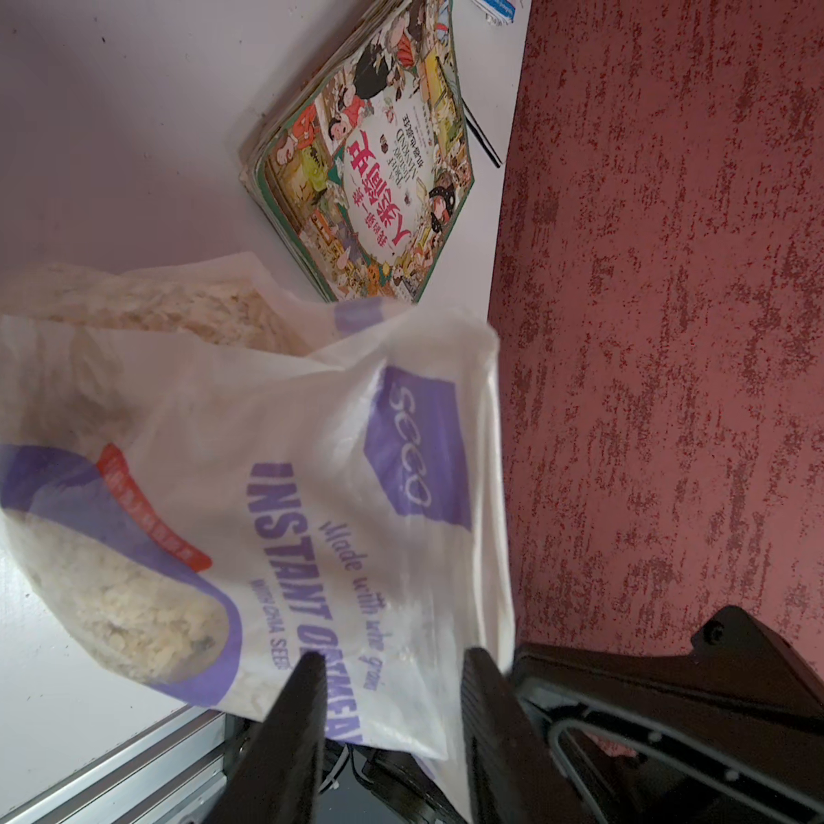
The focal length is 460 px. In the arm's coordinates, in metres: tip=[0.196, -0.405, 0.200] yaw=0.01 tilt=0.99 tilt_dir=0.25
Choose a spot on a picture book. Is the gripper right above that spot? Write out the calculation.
Picture book: at (367, 156)
Spot straight below the gripper: (26, 467)
Offset right in the picture ≈ 0.220 m
Offset up in the picture ≈ 0.148 m
Picture right, in the arm's axes = (cos(yaw), sin(yaw)) = (cos(0.01), sin(0.01)) = (1.000, 0.010)
Picture up, in the arm's axes = (-sin(yaw), cos(yaw)) = (-0.010, 1.000)
Move = offset right × picture right + offset up × picture up = 0.220 × (1.000, 0.010) + 0.148 × (-0.010, 1.000) = (0.219, 0.150) m
Goal = tip + move = (0.196, -0.405) + (0.219, 0.150) = (0.415, -0.255) m
Length of the move = √(0.219² + 0.150²) = 0.265 m
Lined up (within 0.02 m)? 0.265 ≥ 0.02, so no
